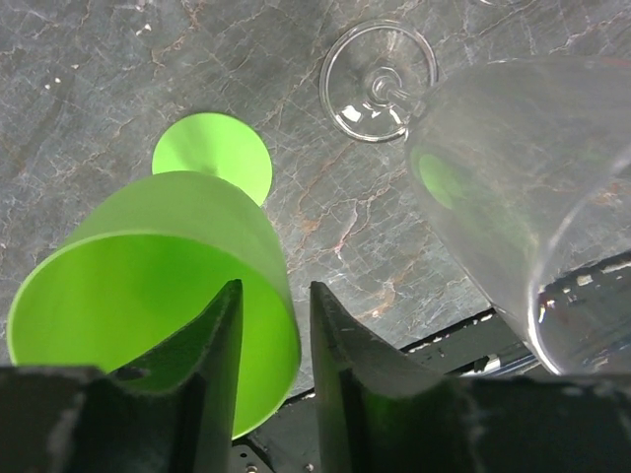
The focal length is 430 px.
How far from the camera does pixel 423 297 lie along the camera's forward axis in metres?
0.33

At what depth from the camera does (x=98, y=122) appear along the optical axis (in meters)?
0.24

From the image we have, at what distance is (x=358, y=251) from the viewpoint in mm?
303

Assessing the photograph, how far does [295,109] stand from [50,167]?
155mm

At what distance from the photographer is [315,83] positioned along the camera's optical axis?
24.8 centimetres

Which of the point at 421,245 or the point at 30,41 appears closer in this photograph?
the point at 30,41

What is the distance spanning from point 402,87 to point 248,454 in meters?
0.33

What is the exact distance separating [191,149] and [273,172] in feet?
0.17

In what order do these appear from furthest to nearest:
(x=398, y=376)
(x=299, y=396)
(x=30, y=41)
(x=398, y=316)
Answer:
(x=299, y=396), (x=398, y=316), (x=30, y=41), (x=398, y=376)

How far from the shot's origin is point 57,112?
0.24 m

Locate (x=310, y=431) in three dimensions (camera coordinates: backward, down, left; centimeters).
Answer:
(-37.9, 17.4, 0.6)

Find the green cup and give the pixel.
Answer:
[146,286]

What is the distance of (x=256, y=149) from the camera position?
0.856 ft

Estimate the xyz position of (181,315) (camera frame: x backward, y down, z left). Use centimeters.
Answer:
(-16.8, 3.2, 5.4)

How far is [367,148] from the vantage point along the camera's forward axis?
0.886 feet

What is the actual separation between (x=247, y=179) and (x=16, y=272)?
0.581 ft

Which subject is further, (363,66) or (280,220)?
(280,220)

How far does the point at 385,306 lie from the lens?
32.8 centimetres
